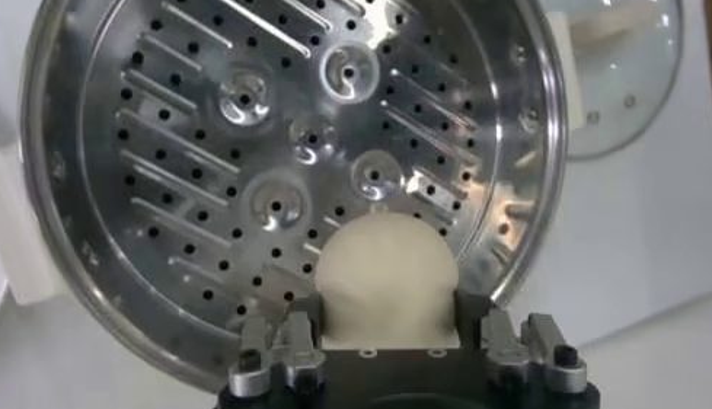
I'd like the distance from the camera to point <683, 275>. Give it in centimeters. 61.6 centimeters
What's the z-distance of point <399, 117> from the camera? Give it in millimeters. 338 millimeters
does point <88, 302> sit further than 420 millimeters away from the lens no
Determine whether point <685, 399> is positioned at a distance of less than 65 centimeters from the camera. yes
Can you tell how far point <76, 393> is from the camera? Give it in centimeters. 44.6 centimeters
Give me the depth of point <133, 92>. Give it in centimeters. 29.5 centimeters
